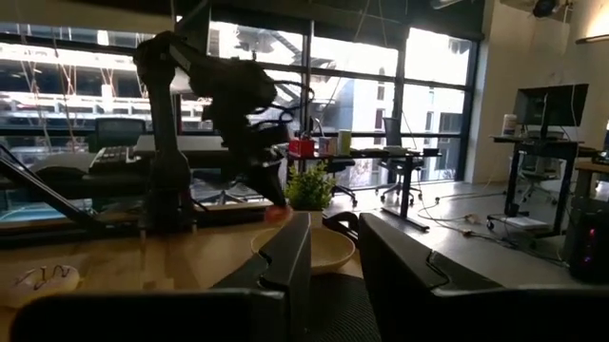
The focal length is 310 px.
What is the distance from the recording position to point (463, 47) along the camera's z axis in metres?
4.54

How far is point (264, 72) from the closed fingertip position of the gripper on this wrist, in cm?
43.0

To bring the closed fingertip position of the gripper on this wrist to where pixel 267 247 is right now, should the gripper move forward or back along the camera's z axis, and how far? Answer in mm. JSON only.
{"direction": "back", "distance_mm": 32}

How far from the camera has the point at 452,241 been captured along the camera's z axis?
2855mm

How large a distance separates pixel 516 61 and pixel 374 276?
565.9 centimetres

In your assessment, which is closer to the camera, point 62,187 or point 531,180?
point 62,187

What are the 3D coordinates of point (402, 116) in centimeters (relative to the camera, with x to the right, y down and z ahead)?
(129.5, -78.0, 432.6)

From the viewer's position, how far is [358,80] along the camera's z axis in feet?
12.91

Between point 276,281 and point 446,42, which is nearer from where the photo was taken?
point 276,281

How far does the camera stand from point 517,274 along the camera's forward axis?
2285 millimetres

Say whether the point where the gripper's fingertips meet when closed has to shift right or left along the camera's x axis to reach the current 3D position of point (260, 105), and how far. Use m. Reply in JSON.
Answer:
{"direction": "left", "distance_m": 0.088}

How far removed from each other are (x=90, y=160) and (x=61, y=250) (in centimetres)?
57.2

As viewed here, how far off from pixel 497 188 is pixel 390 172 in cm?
190.3

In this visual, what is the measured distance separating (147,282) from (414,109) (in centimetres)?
439.7

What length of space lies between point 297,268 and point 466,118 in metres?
5.34

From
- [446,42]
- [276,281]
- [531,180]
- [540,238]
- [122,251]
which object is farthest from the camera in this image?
[446,42]

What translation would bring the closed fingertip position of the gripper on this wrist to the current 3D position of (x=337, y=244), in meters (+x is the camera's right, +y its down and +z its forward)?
(0.043, 0.127, 0.510)

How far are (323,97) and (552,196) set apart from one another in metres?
3.07

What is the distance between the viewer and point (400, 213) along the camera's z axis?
11.711 ft

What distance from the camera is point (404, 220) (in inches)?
134.09

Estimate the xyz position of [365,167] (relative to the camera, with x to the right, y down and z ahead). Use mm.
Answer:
(717, -56, 4010)

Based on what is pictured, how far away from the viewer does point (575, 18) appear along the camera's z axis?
434.3cm

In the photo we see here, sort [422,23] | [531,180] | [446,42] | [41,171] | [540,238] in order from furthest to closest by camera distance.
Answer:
[446,42], [422,23], [531,180], [540,238], [41,171]

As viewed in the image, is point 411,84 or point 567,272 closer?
point 567,272

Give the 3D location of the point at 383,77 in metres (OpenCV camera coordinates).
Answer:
(0.953, -1.246, 4.060)

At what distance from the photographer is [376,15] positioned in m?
3.82

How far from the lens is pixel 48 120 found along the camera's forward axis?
282.8 centimetres
